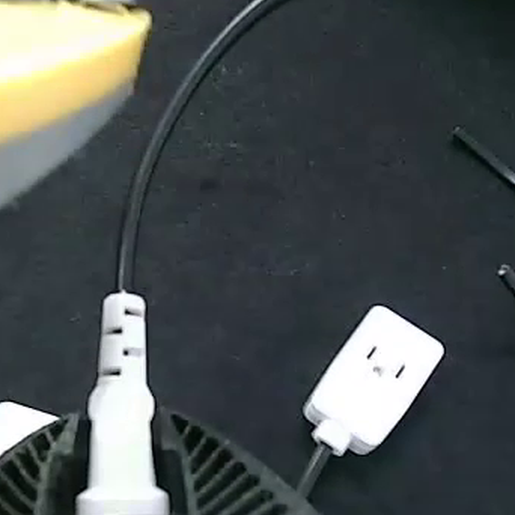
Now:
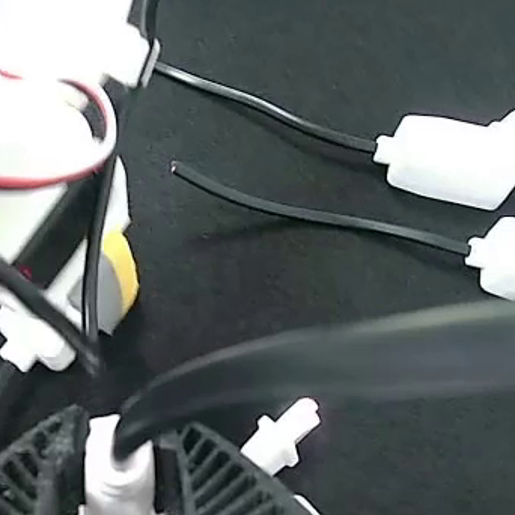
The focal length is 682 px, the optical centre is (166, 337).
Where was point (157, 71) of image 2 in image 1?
[491, 166]
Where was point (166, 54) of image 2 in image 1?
[504, 153]
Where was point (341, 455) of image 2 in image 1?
out of view
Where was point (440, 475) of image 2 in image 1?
out of view
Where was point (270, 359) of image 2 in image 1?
on the gripper
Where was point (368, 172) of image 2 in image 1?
out of view
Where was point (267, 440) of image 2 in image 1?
out of view
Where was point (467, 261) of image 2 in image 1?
out of view
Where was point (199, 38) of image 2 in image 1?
out of view
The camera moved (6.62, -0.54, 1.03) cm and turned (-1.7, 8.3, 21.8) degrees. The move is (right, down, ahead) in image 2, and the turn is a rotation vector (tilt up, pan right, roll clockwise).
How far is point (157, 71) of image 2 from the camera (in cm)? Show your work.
Match in image 1: (491, 166)
Lens distortion: small
With the camera's turn undone = (491, 166) rotated by (1.7, -8.3, -21.8) degrees = (296, 67)
Parallax in x = 296 - 157 = 139 px
Pixels from centre = 296 - 166 = 130 px
Depth = (focal length * move right - pixels from centre * move ahead) / parallax = (682 * 6.62 - 130 * 1.03) / 139 = (4514.84 - 133.9) / 139 = 4380.94 / 139 = 31.5 cm
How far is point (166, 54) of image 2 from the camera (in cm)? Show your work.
Match in image 1: (504, 153)
Lens distortion: small
With the camera's turn undone = (504, 153) rotated by (1.7, -8.3, -21.8) degrees = (303, 51)
Parallax in x = 303 - 166 = 137 px
Pixels from centre = 303 - 166 = 137 px
Depth = (focal length * move right - pixels from centre * move ahead) / parallax = (682 * 6.62 - 137 * 1.03) / 137 = (4514.84 - 141.11) / 137 = 4373.73 / 137 = 31.9 cm
